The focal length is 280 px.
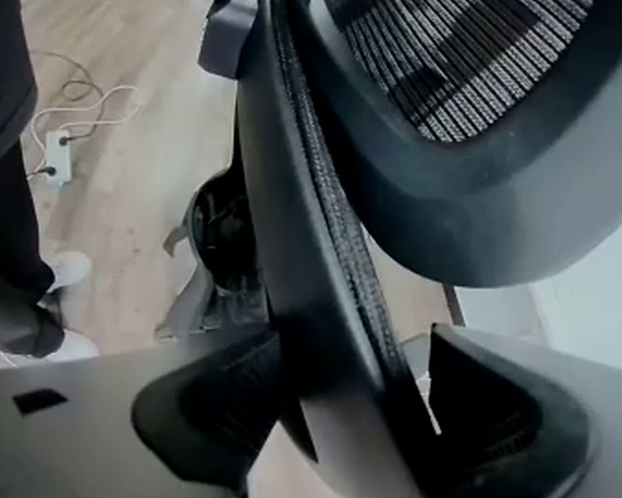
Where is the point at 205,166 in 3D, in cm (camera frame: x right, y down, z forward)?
(-49.2, -36.0, 122.4)

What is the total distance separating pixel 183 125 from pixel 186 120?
4.4 cm

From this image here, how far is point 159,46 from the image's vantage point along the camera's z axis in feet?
4.282

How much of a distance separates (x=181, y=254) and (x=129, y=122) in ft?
2.163

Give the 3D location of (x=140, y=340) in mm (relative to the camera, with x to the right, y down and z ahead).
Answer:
(-558, 312, 880)

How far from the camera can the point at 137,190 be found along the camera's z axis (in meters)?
1.032

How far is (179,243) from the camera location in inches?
41.48

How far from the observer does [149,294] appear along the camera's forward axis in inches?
37.08

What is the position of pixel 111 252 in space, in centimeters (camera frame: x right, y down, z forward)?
(-70.1, 3.7, 91.9)

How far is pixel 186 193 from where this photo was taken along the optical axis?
1134 millimetres

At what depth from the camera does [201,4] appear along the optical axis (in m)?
1.617

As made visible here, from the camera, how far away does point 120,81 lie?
3.673 feet

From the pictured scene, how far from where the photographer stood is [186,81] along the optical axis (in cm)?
133.2

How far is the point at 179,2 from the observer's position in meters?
1.507
